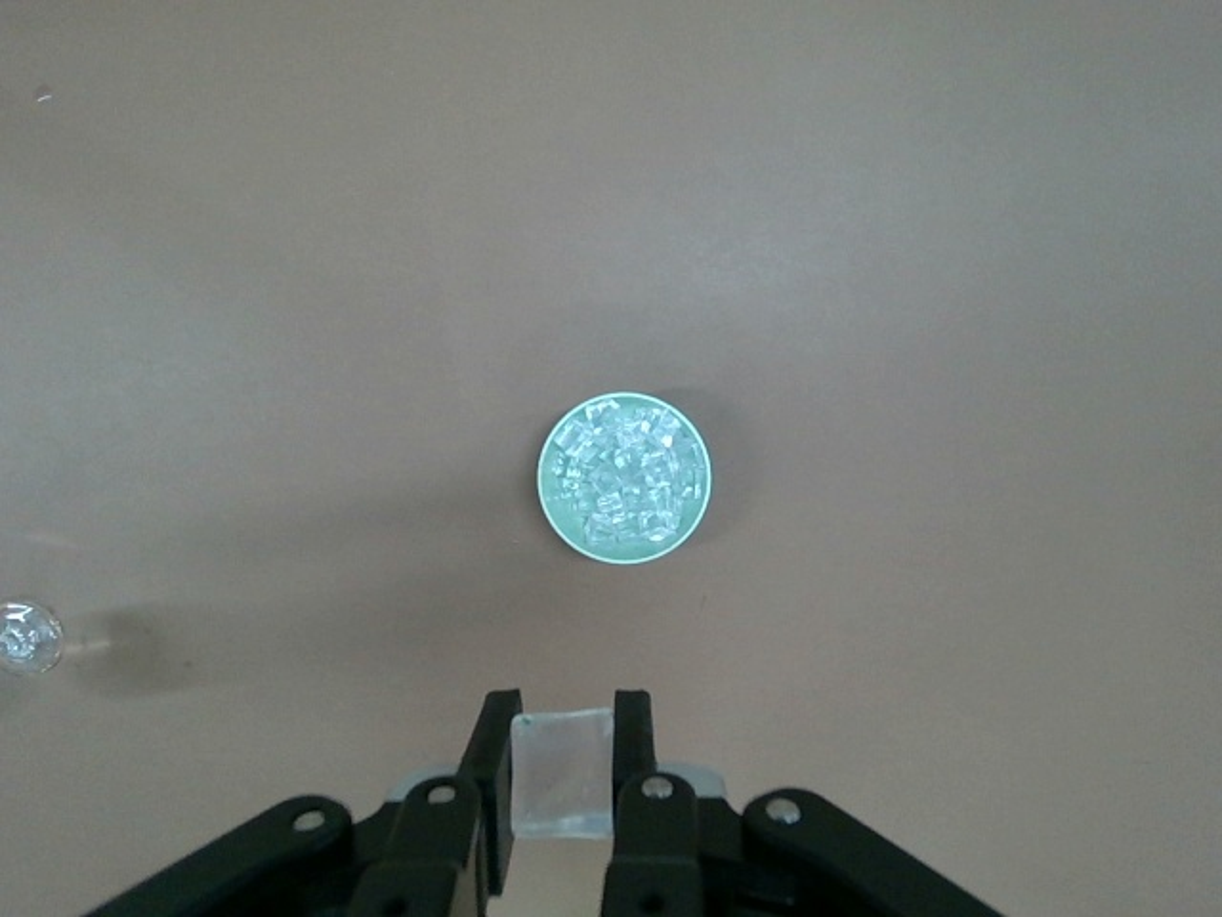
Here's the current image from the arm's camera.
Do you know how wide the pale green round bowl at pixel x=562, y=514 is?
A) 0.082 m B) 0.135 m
B)
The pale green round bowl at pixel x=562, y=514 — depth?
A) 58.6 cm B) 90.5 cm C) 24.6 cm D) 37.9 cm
A)
